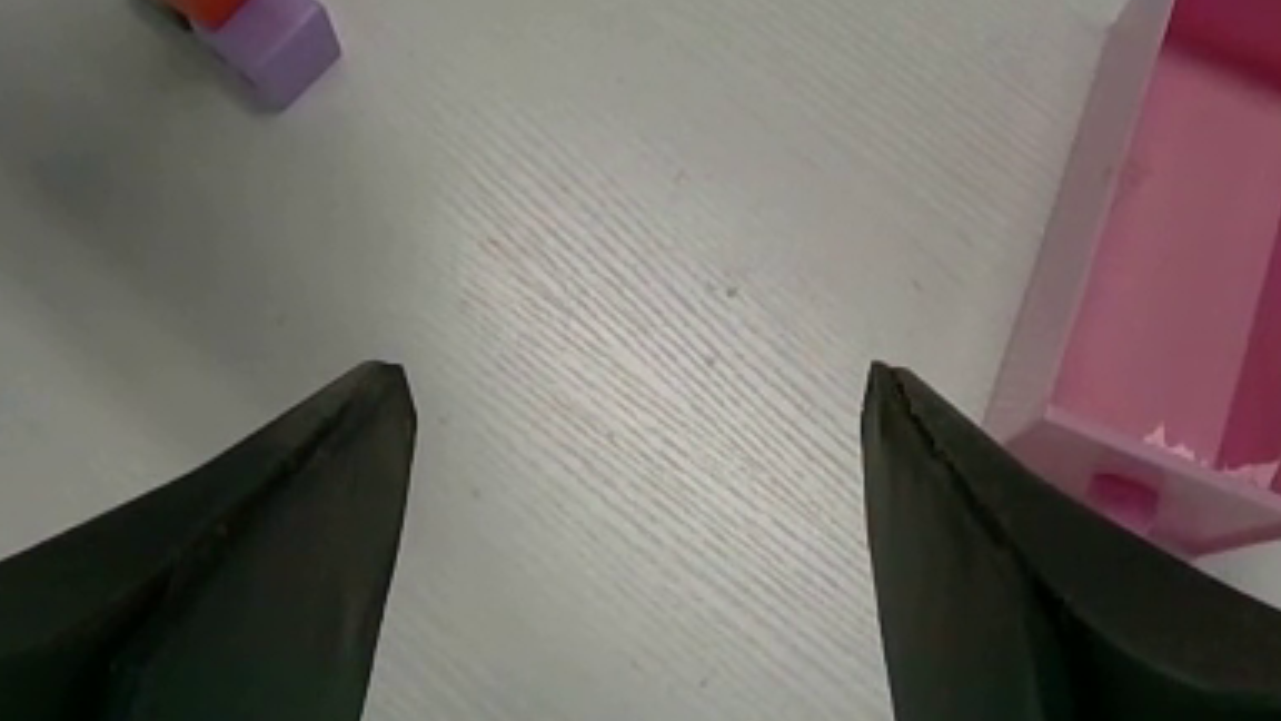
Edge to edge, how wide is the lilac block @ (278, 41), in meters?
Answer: 0.031 meters.
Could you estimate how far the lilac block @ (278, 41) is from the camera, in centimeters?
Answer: 39.3 centimeters.
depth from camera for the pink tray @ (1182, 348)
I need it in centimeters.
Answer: 40.6 centimeters.
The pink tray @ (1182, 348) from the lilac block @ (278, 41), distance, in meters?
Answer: 0.293 meters.
